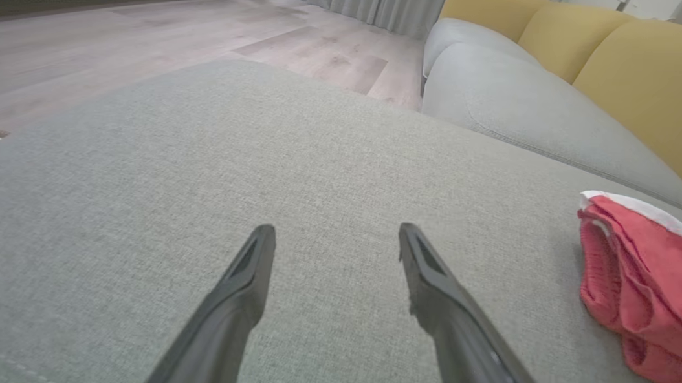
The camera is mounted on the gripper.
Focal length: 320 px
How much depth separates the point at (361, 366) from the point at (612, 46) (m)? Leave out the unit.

1.105

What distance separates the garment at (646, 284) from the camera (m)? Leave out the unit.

0.177

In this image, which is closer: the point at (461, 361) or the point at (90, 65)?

point at (461, 361)

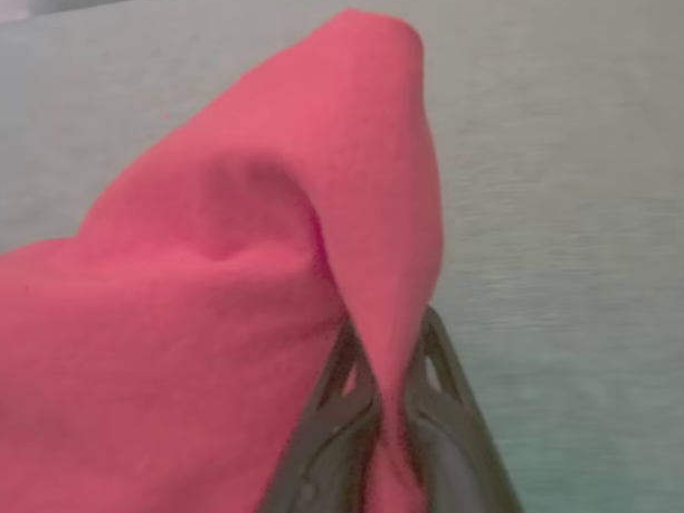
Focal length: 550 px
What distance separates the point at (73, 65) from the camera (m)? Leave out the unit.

0.293

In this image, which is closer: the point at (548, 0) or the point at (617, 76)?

point at (617, 76)

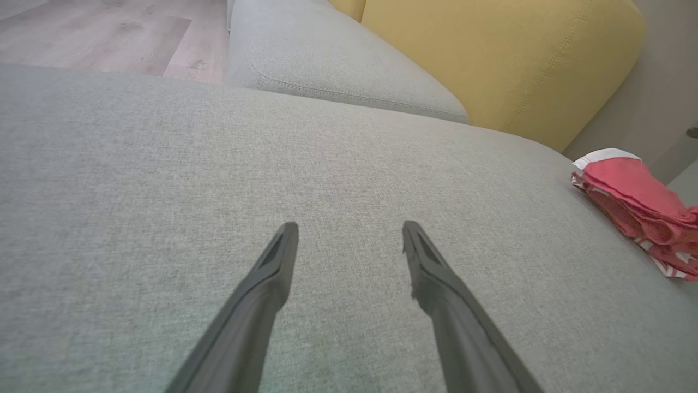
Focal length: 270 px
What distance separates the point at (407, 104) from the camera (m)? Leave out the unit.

0.575

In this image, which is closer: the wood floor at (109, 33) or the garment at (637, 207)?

garment

